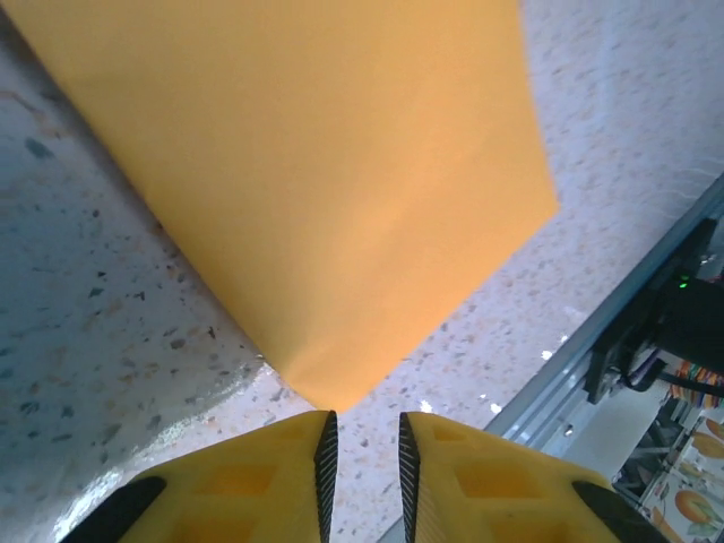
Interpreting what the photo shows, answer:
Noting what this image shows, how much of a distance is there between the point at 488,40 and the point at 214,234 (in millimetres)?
82

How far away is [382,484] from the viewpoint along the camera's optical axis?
167mm

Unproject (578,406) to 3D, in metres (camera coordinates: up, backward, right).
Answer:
(-0.103, -0.333, 0.165)

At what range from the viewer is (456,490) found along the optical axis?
0.198 ft

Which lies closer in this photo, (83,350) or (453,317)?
(83,350)

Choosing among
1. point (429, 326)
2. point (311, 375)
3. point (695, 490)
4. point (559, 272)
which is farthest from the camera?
point (695, 490)

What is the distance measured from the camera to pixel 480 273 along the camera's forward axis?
15.2cm

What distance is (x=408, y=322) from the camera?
134 mm

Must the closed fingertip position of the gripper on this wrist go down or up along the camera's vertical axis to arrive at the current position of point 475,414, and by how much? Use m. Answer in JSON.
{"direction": "down", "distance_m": 0.032}

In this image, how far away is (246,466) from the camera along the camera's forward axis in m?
0.069

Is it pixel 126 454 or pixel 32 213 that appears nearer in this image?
pixel 32 213

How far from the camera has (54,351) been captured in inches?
2.75

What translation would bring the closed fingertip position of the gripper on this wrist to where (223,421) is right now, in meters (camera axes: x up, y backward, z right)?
(0.000, -0.007, -0.033)

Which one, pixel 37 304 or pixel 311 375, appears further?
pixel 311 375

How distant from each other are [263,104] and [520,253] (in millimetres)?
122

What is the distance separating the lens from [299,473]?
0.065m

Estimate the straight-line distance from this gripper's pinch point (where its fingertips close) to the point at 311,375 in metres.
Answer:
0.026

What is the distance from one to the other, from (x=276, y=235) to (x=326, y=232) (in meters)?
0.013

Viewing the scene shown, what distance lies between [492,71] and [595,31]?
0.055m

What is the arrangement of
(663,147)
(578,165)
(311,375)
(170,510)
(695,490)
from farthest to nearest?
(695,490) → (663,147) → (578,165) → (311,375) → (170,510)

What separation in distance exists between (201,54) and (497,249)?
115mm

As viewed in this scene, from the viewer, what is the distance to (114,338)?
0.076 m

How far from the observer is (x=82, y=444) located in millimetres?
79

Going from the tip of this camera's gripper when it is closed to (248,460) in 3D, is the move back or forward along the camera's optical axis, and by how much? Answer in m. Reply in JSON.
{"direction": "back", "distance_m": 0.023}

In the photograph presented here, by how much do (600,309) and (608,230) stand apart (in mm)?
72

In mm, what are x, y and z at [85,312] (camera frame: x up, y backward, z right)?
(-7, -71, -45)

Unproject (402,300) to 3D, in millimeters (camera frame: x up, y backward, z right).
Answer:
(-8, -127, 12)
